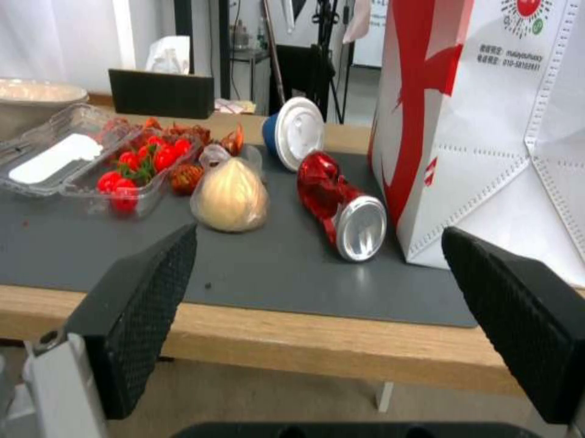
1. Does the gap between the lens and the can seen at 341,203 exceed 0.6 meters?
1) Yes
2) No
2
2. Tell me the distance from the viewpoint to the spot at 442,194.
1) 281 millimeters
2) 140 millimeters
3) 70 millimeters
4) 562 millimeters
1
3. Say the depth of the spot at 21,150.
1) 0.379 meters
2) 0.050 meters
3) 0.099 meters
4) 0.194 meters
1
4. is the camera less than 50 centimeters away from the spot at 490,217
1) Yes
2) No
1
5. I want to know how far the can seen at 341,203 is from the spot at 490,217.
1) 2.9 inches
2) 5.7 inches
2
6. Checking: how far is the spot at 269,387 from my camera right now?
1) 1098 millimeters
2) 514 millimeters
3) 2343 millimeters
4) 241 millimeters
1
